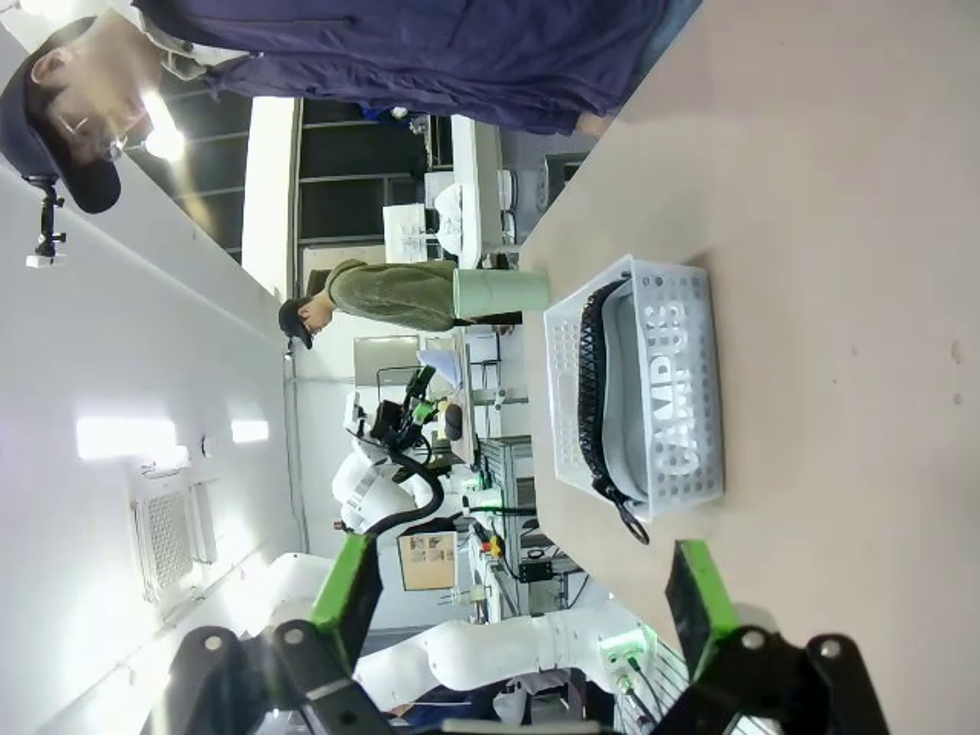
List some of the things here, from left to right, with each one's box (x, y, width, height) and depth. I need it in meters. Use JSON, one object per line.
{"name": "light green cup", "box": [453, 270, 97, 48], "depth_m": 0.914}
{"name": "white plastic basket", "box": [544, 256, 179, 266], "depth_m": 0.433}

